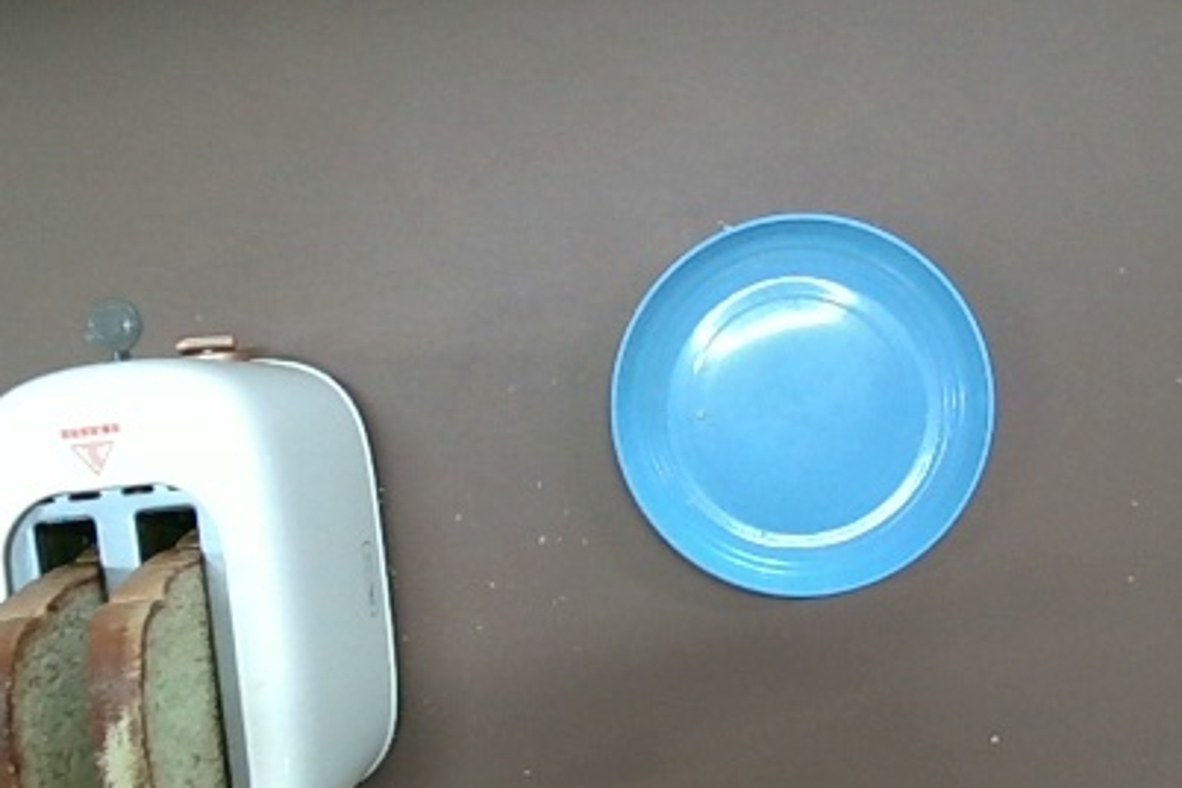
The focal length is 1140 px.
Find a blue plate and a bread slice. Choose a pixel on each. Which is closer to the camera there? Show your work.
Blue plate: at (807, 366), depth ≈ 60.6 cm
Bread slice: at (22, 683), depth ≈ 39.5 cm
Depths: 39.5 < 60.6
Answer: bread slice
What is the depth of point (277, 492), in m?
0.469
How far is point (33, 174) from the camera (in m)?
0.608
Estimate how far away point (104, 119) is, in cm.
60.7
